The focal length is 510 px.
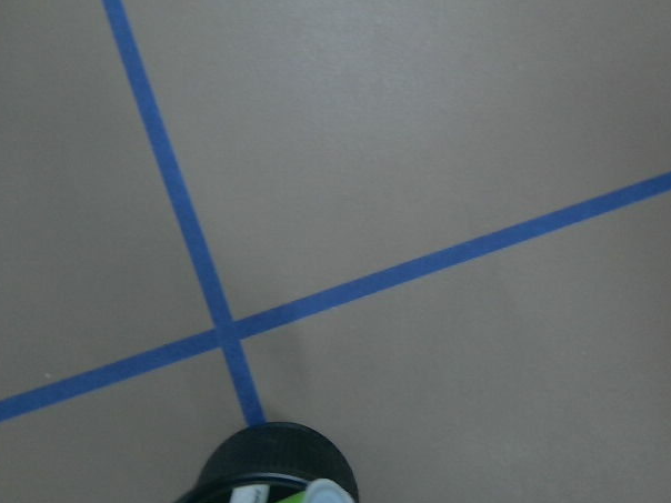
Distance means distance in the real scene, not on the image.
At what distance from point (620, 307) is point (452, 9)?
19.3 centimetres

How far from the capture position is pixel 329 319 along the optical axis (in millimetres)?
270

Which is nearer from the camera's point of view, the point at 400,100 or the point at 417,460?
the point at 417,460

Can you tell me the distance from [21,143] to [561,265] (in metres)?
0.299

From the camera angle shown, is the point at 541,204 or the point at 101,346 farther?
the point at 541,204

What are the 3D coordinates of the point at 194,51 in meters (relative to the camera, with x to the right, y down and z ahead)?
(-0.078, -0.111, 0.286)

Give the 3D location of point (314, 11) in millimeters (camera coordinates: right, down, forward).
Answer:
(-12, -137, 292)

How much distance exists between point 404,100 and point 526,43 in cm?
8.0

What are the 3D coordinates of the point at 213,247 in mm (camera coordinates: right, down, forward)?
(-64, -2, 272)

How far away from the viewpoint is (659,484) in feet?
0.876

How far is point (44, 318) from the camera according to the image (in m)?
0.263

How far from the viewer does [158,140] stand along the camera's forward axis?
0.278 meters

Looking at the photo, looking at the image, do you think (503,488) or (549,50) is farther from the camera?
(549,50)

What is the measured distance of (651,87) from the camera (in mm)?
296

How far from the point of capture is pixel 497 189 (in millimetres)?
284

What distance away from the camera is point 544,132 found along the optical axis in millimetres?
289

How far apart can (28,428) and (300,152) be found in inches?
7.76

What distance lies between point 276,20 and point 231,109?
0.058m

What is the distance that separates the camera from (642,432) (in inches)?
10.63

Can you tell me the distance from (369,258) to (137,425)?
0.146 m

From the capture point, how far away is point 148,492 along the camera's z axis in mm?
255
